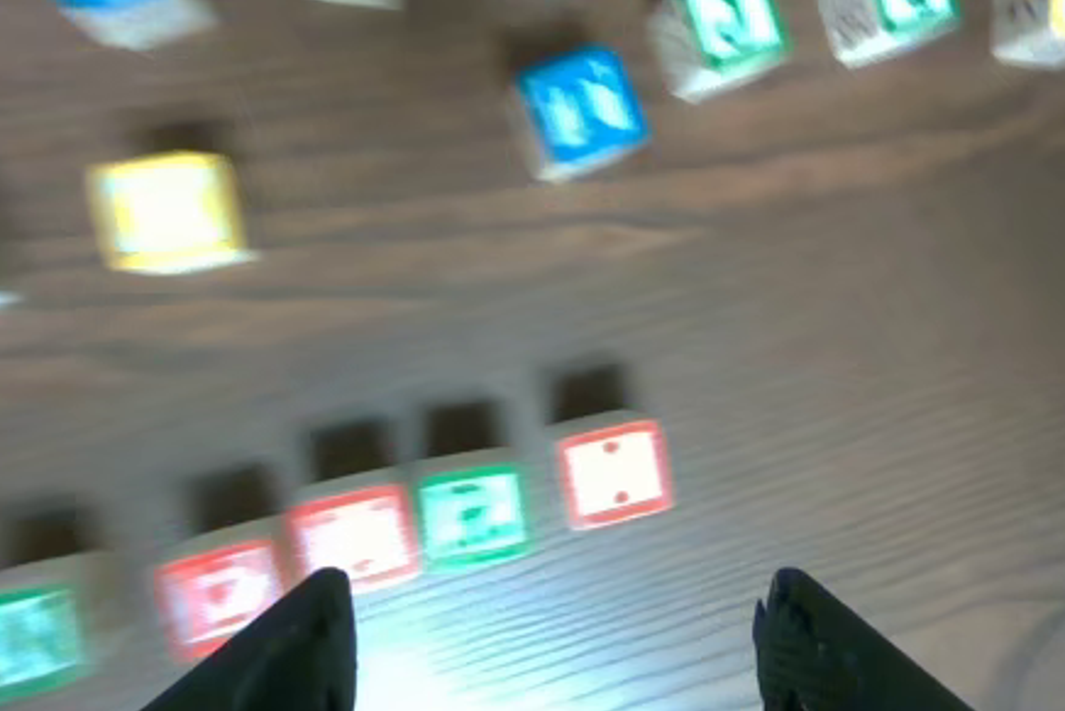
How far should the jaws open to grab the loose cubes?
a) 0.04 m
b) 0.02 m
a
